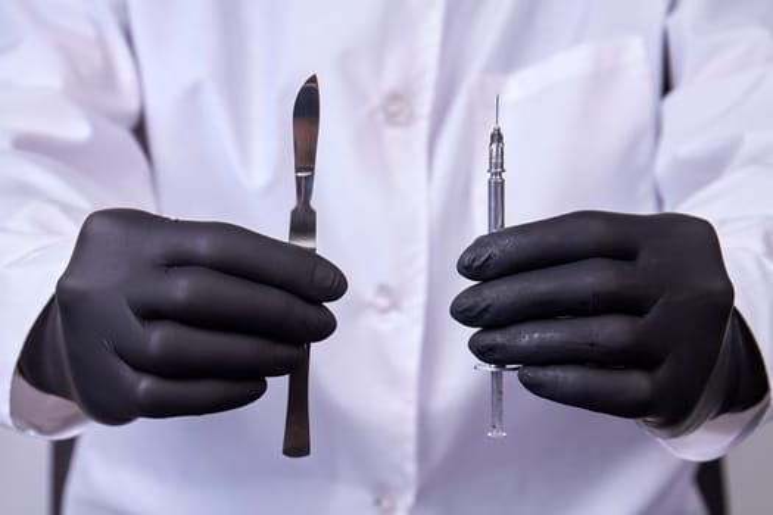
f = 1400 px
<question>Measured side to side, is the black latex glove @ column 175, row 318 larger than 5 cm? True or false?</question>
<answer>true</answer>
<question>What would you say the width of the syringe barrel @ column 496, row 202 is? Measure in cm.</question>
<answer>0.6 cm</answer>
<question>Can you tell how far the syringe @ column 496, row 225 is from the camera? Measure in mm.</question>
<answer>615 mm</answer>
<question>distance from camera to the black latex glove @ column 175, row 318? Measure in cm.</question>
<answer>60.7 cm</answer>
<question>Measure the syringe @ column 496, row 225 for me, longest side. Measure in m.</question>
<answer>0.146 m</answer>
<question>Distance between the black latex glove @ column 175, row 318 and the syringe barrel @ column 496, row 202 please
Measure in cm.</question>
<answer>14.8 cm</answer>
